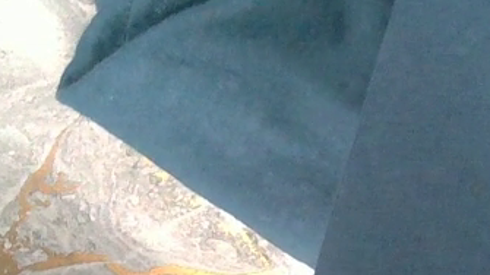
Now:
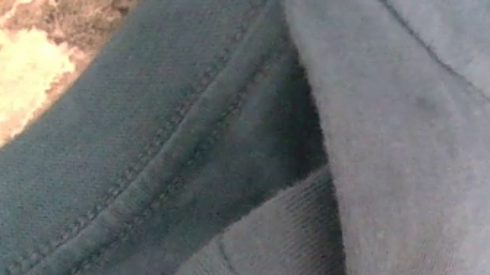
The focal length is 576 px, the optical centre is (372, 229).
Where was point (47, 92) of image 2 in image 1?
out of view
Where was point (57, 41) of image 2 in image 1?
out of view
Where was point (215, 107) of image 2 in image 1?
out of view
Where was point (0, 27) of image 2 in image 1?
out of view
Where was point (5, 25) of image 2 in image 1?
out of view
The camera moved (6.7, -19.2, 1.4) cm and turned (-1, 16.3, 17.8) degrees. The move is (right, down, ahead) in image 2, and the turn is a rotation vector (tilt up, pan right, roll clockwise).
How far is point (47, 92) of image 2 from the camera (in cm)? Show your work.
Same point in image 1: out of view, so can't triangulate
Depth ≈ 10.0 cm
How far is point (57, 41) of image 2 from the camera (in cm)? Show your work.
Same point in image 1: out of view, so can't triangulate
Depth ≈ 9.8 cm
